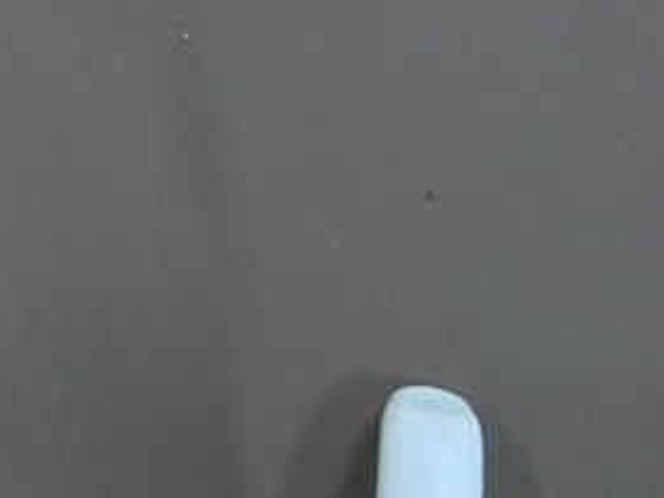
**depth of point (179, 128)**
21.1 cm

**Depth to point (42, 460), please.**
20.4 cm

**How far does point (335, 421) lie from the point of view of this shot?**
20.8 cm

